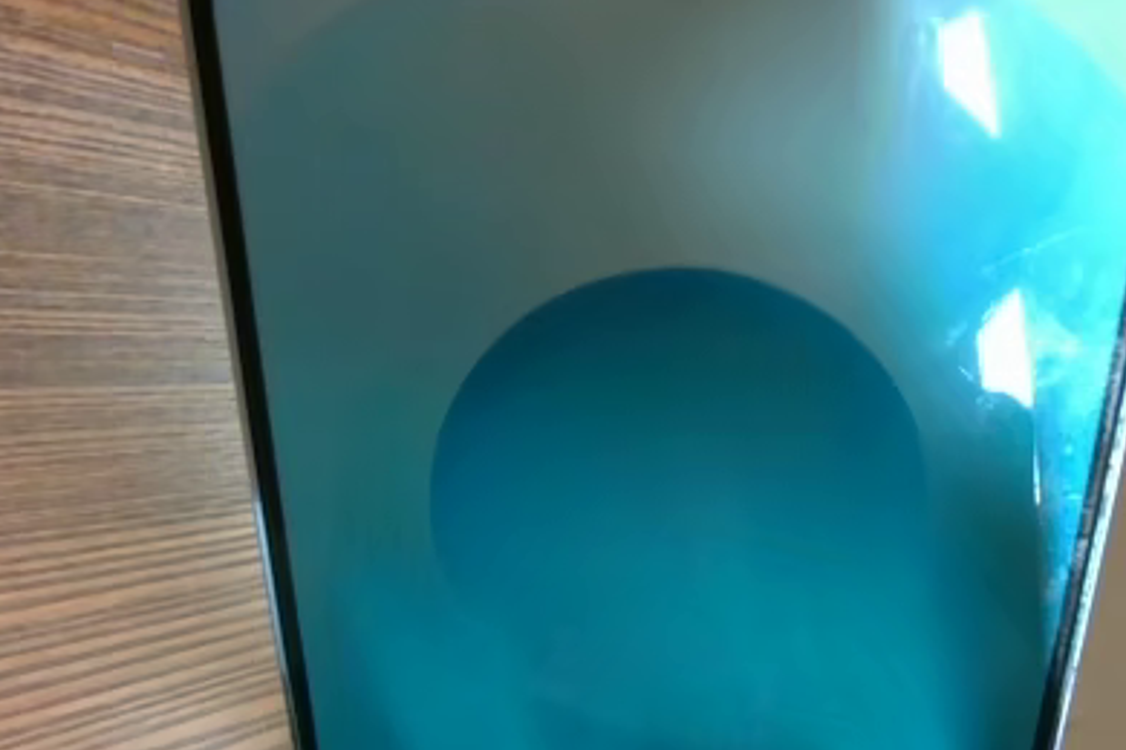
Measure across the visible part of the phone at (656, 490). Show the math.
Physical size ≈ 6.7 cm
Opposite edges: (258, 490), (1110, 490)
Size in pixels = 1110 - 258 = 852 px
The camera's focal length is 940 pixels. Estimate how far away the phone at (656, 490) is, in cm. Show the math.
Distance = focal length * physical size / size in pixels = 940 * 6.7 / 852 = 7.4 cm
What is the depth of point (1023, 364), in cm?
7.2
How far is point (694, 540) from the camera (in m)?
0.075
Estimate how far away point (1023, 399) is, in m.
0.073
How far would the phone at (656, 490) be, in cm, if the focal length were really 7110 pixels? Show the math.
Distance = focal length * physical size / size in pixels = 7110 * 6.7 / 852 = 55.9 cm
